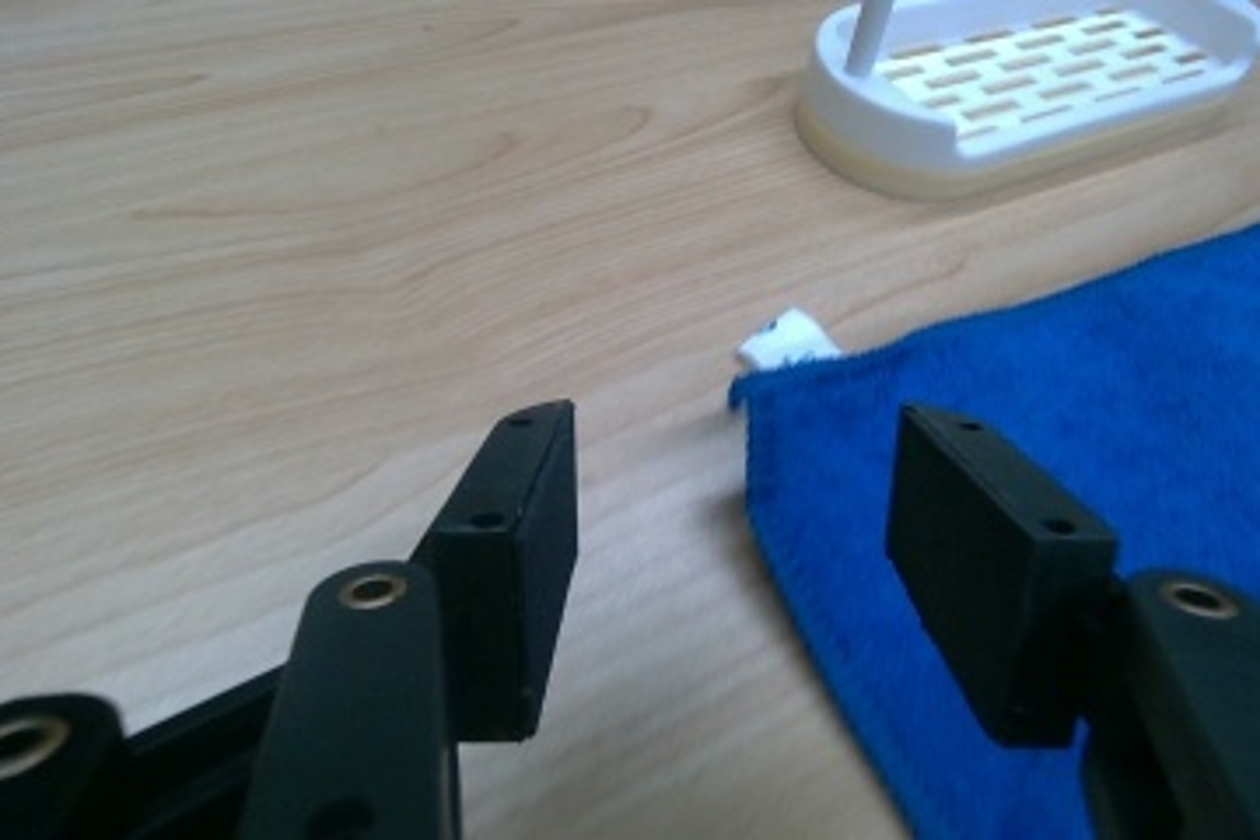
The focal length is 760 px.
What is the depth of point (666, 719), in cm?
13.0
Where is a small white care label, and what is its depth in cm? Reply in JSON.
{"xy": [792, 341], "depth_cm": 18.0}
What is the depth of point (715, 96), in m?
0.243
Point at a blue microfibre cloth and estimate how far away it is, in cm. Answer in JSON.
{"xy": [1188, 383], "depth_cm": 18.1}
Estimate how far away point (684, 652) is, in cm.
13.7
